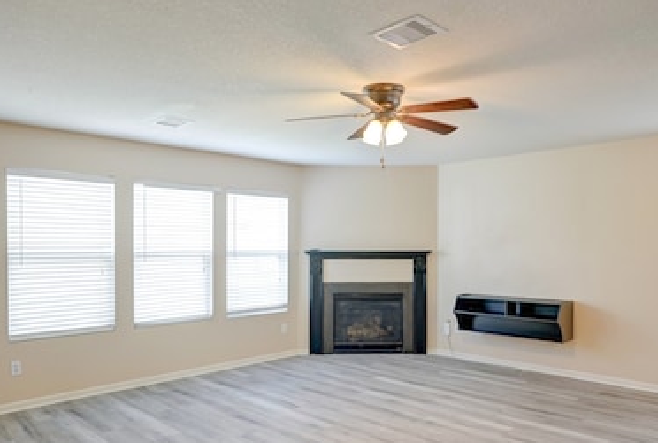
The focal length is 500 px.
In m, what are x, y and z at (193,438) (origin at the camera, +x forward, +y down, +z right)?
(3.75, 1.65, -1.02)

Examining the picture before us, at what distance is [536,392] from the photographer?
4789mm

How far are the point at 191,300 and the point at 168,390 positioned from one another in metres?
1.09

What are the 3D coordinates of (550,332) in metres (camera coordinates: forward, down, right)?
(5.26, 1.21, 2.42)

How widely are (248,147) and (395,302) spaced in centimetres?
280

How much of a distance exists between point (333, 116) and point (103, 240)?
2.74m

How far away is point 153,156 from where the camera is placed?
18.1 ft

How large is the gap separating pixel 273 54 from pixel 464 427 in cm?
309

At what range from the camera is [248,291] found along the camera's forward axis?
20.7ft

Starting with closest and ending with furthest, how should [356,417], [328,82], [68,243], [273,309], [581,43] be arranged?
[581,43]
[328,82]
[356,417]
[68,243]
[273,309]

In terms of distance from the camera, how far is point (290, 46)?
2.83 meters

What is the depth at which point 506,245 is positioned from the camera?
19.7ft

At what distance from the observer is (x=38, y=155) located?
4.80 m

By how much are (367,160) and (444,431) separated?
11.4ft

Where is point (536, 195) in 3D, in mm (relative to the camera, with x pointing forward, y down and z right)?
(5762, -288, 2441)

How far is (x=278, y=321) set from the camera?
21.5 feet

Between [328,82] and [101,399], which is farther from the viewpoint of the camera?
[101,399]

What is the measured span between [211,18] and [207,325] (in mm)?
4114

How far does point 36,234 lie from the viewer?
4.76 m

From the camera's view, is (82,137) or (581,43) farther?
(82,137)

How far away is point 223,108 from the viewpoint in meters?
4.06

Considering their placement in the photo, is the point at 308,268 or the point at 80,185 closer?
the point at 80,185

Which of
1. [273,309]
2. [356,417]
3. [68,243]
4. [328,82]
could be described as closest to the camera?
[328,82]
